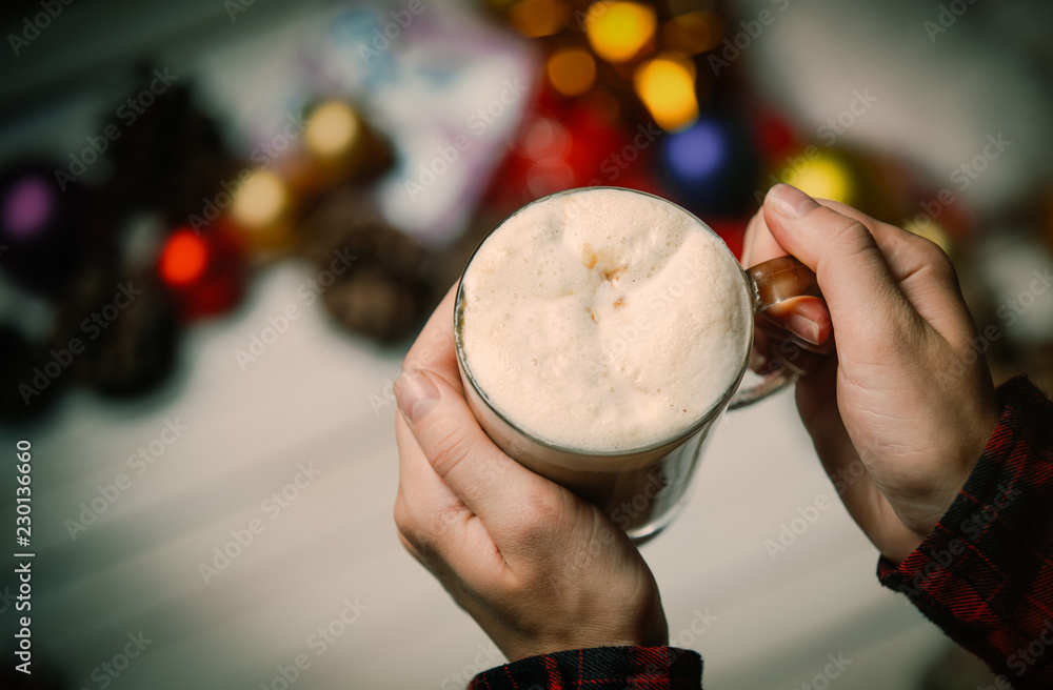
Give your best guess for how wide the clear glass mug is. [mm] Tell me briefly. The width across the clear glass mug works out to 99 mm.
Could a parallel gripper set to 60 mm close around the milk foam at (604, 320)? nope
Please report the distance between the lens and the milk foam at (604, 320). [mm] Tell me briefly. The depth of the milk foam at (604, 320) is 241 mm.
What's the depth of the clear glass mug in this frame (mm)? Tell me briefly. Seen from the camera, the clear glass mug lies at a depth of 253 mm.
